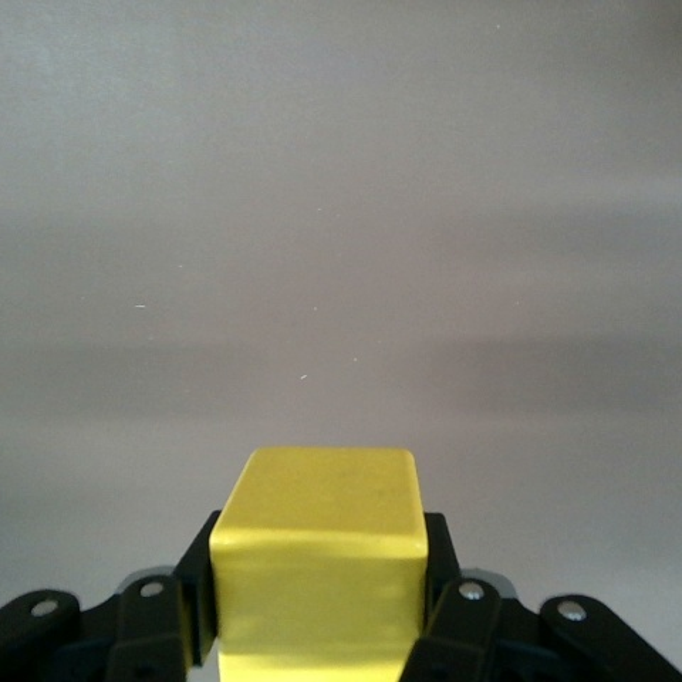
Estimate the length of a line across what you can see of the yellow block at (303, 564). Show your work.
Actual size ≈ 4.8 cm
Endpoints: (213, 564), (425, 564)
Size in pixels = 425 − 213 = 212 px
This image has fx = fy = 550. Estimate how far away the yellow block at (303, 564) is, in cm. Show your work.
Depth = focal length × actual size ÷ size in pixels = 550 × 4.8 ÷ 212 = 12.5 cm
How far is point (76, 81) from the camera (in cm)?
32.8
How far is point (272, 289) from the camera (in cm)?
37.4
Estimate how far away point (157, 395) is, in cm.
40.6
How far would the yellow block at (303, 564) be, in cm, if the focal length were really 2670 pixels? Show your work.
Depth = focal length × actual size ÷ size in pixels = 2670 × 4.8 ÷ 212 = 60.5 cm
